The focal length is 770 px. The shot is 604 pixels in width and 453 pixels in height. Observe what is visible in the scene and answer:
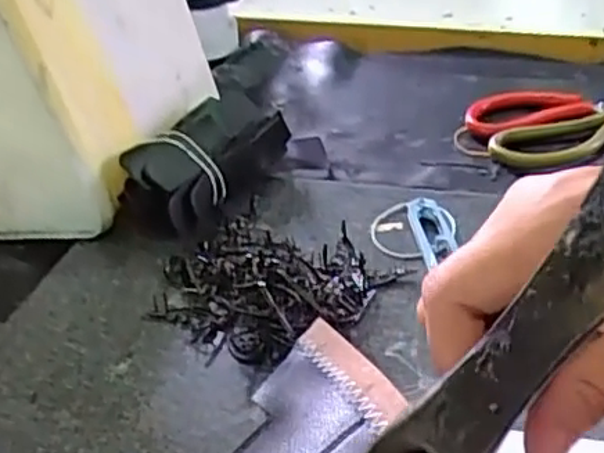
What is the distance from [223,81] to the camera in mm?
732

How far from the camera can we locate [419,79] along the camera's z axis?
2.320 feet

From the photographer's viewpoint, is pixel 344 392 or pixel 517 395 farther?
pixel 344 392

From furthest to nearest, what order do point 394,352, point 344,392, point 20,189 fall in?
1. point 20,189
2. point 394,352
3. point 344,392

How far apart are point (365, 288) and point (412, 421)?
26.4 centimetres

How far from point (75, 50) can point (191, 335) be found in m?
0.180

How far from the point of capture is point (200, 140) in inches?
19.83

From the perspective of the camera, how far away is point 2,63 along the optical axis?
49.3cm

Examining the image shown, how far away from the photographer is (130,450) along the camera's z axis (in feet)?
1.152

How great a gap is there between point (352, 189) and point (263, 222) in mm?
66

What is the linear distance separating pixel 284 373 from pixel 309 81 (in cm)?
42.4

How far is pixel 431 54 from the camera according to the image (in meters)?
0.732

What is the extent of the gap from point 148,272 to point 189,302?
45mm

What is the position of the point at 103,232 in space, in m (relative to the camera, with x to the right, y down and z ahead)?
(-0.121, 0.005, 0.497)

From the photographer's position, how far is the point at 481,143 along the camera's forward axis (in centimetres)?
58.4

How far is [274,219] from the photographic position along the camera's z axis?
50.0 cm

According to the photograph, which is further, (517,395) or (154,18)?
(154,18)

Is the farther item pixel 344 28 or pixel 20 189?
pixel 344 28

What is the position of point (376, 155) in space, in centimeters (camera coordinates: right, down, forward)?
(5.7, -5.3, 59.8)

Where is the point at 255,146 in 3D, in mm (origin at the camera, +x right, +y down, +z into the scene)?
(-29, -51, 516)

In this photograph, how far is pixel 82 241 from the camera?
0.500 m

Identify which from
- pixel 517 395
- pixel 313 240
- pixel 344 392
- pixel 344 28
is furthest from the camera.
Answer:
pixel 344 28

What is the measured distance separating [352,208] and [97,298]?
0.534 feet
